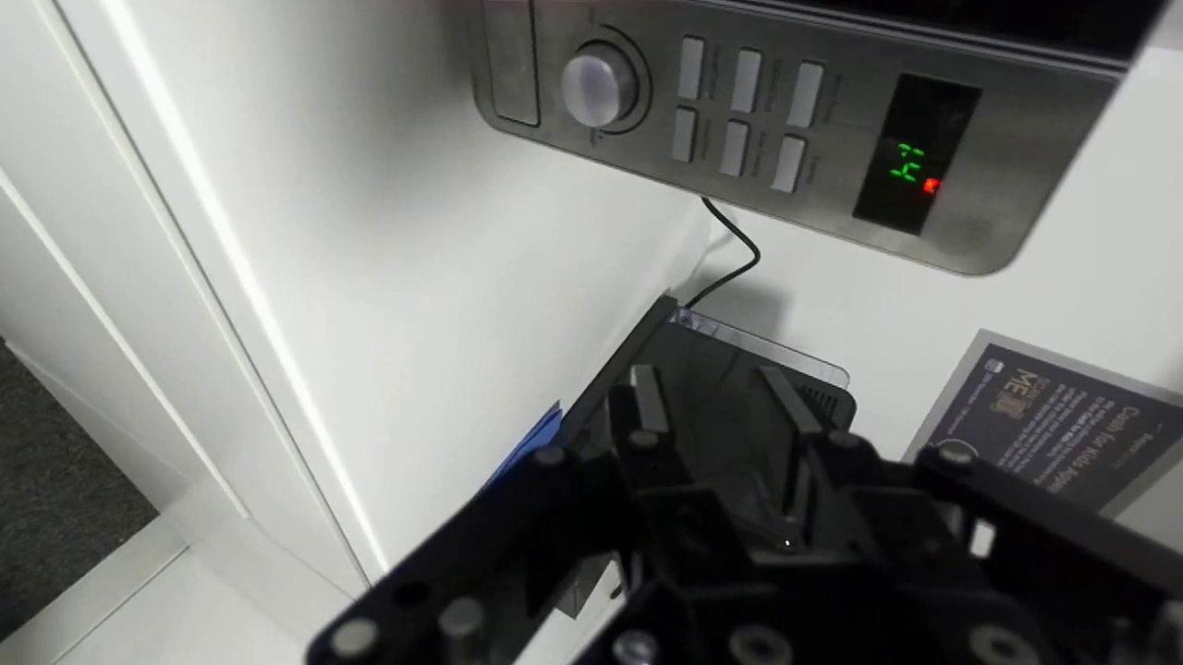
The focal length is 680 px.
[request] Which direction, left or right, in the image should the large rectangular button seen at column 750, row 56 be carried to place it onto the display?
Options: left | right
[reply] right
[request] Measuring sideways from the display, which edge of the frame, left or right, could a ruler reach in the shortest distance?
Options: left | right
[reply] right
